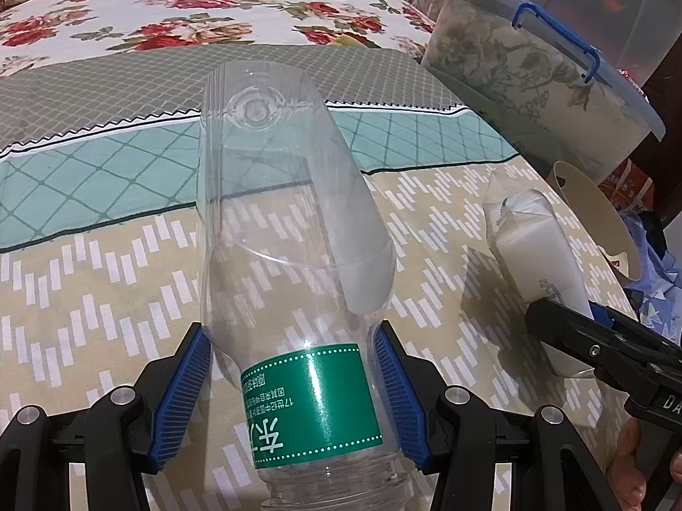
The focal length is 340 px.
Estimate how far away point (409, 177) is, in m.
0.233
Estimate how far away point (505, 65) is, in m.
0.417
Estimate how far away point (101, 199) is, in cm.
15.9
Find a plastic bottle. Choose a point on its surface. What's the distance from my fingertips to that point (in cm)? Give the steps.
Where the fingertips would meet: pixel (291, 338), depth ≈ 13.1 cm
Plastic bottle: pixel (299, 247), depth ≈ 11.3 cm
Forward = object depth − fingertip depth = 11.3 − 13.1 = -1.8 cm
Right of the fingertips ≈ 0.3 cm
Down from the fingertips ≈ -3.5 cm
Distance = √(forward² + right² + down²) = √((-1.8)² + 0.3² + (-3.5)²) = 3.9 cm
